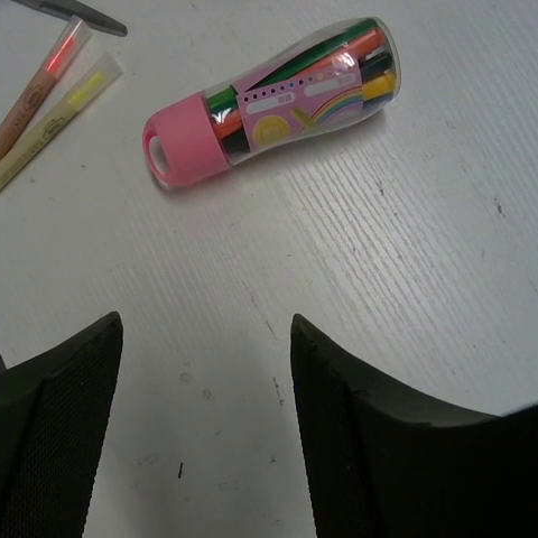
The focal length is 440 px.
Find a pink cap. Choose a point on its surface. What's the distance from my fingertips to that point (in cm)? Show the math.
Where the fingertips would meet: pixel (204, 324), depth: about 14.9 cm
Pink cap: pixel (194, 157), depth: about 22.4 cm
Ahead = object depth - fingertip depth = 22.4 - 14.9 = 7.5 cm
Right of the fingertips: about -0.8 cm
Down from the fingertips: about -7.7 cm
Straight-line distance = sqrt(ahead^2 + right^2 + down^2) = sqrt(7.5^2 + (-0.8)^2 + (-7.7)^2) = 10.8 cm
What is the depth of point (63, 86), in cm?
27.7
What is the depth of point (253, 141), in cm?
22.4
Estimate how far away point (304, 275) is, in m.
0.245
